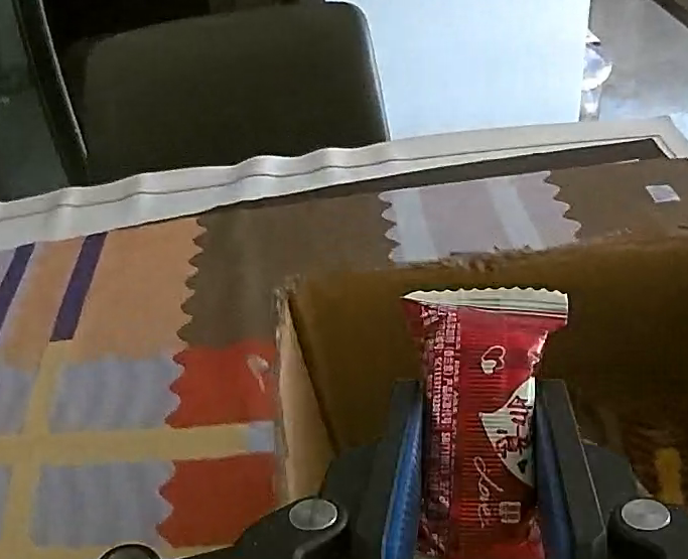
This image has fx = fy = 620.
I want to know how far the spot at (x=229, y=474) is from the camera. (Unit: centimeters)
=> about 37 cm
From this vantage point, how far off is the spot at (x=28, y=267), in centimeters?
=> about 55 cm
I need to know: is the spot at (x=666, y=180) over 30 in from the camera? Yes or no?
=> no
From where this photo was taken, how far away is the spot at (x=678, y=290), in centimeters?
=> about 27 cm
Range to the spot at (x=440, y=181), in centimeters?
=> about 57 cm
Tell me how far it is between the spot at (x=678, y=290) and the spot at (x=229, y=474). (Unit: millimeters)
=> about 281 mm
